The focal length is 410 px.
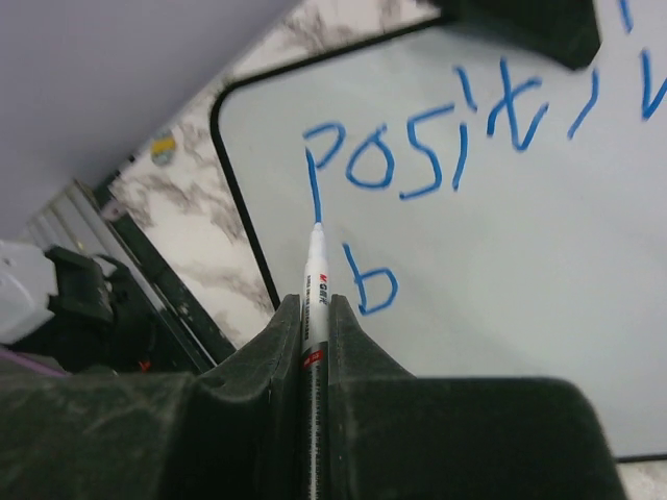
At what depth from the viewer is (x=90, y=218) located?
556 millimetres

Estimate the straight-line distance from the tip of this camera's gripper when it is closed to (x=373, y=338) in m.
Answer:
0.132

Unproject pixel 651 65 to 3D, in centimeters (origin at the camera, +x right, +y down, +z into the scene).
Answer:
(15.0, -8.9, 19.3)

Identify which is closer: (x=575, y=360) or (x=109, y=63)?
(x=575, y=360)

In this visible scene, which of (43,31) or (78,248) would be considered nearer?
(43,31)

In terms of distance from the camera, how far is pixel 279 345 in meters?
0.099

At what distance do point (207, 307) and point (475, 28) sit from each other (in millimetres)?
364

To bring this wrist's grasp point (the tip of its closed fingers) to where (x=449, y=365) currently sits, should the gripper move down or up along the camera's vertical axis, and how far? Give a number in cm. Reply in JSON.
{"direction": "down", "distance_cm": 5.5}

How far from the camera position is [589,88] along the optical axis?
0.200 m

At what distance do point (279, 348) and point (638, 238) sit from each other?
0.733 feet

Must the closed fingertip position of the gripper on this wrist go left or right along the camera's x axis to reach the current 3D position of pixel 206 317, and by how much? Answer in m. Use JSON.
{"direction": "left", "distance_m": 0.137}

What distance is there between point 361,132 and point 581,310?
0.554 feet

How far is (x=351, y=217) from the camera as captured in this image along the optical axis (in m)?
0.244

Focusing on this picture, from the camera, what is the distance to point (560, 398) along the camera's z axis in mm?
35

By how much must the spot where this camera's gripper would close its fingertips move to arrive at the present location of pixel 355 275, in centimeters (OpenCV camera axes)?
(1.8, -0.5, 10.9)

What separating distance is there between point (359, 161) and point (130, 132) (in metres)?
0.505

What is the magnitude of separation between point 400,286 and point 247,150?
12.4 cm

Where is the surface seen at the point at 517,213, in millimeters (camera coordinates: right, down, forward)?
(102, -22, 229)

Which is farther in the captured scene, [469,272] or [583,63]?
[469,272]

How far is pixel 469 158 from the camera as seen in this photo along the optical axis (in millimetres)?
221

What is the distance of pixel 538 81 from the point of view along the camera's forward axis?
0.665 feet

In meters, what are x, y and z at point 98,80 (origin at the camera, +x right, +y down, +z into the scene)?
(-0.315, -0.227, 0.535)

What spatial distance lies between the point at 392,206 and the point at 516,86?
0.088m

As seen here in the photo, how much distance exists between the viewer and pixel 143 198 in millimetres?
536

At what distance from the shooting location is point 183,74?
60.1cm

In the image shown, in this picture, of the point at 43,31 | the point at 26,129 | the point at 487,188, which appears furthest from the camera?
the point at 26,129

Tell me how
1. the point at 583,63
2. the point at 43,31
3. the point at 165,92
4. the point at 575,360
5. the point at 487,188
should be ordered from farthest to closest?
1. the point at 165,92
2. the point at 43,31
3. the point at 575,360
4. the point at 487,188
5. the point at 583,63
